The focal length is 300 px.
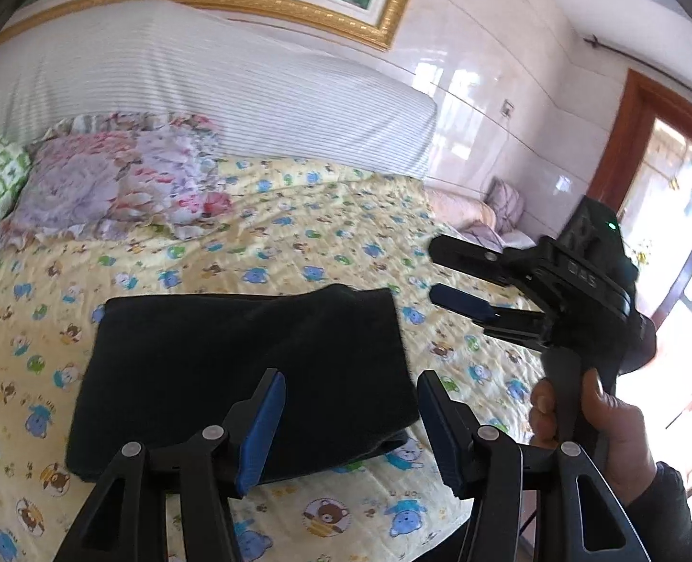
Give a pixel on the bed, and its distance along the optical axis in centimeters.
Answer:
[309,226], 47.9 centimeters

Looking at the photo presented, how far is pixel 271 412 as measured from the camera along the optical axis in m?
0.094

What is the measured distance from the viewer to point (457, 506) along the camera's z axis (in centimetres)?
17.5

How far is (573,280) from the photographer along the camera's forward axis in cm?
12.0

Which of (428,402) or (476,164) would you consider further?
(476,164)

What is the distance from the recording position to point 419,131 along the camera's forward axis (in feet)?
2.718

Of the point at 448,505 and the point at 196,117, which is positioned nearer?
the point at 448,505

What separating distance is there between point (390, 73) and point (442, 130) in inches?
14.70

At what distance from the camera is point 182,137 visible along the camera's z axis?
1.518ft

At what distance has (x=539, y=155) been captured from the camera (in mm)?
1462

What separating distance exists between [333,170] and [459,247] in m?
0.602

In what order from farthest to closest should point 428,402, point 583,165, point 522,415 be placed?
point 583,165, point 522,415, point 428,402

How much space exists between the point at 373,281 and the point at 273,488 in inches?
11.72

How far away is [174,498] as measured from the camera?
139 millimetres

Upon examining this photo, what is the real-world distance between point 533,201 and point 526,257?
188.5 cm

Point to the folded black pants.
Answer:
[242, 360]

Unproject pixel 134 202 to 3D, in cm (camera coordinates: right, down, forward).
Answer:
(-32.6, -12.7, 35.9)

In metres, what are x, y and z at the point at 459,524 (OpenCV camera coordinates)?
(0.092, 0.195, 0.164)

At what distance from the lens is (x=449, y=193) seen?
1271mm
